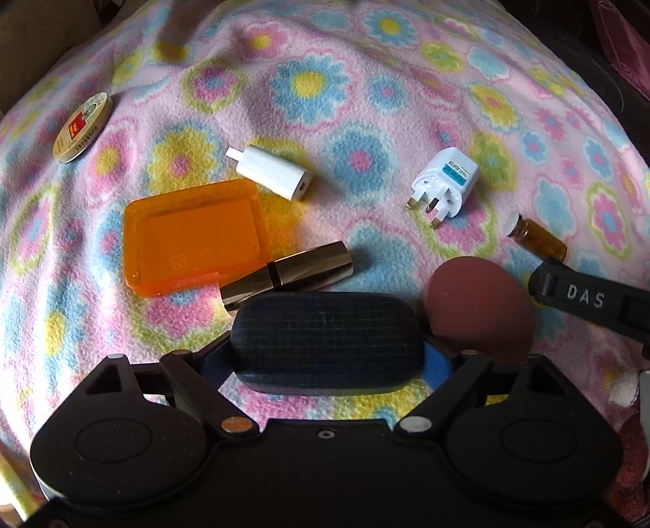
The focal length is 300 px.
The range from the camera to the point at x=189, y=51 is 0.237 m.
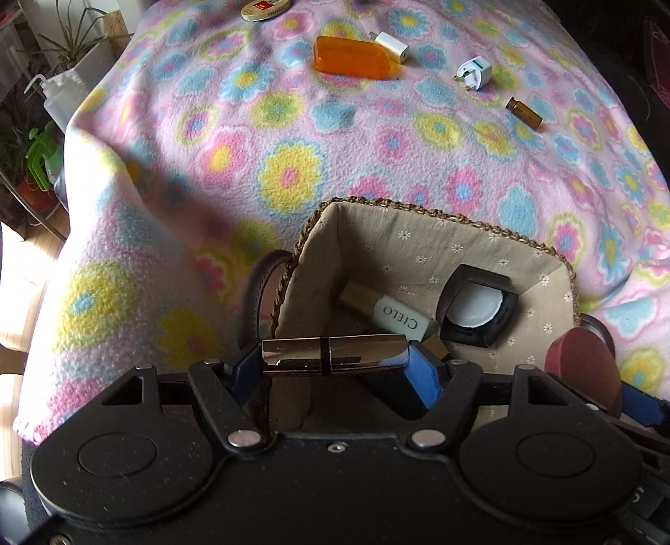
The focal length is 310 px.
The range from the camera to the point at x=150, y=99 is 0.268 m.
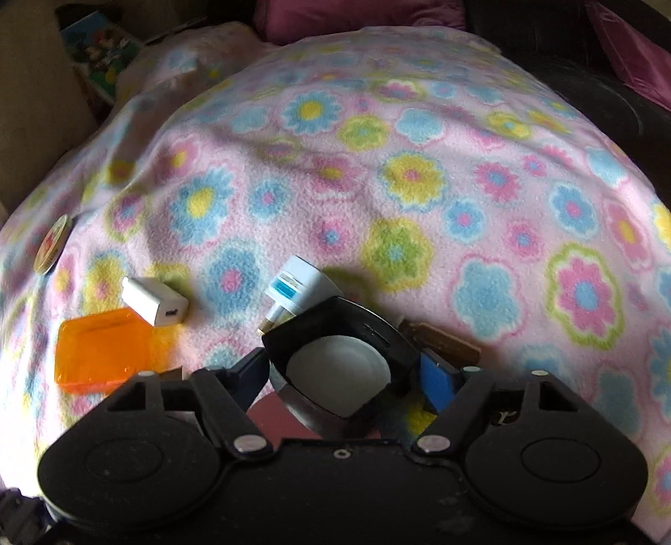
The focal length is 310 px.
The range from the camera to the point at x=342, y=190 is 0.230 m.
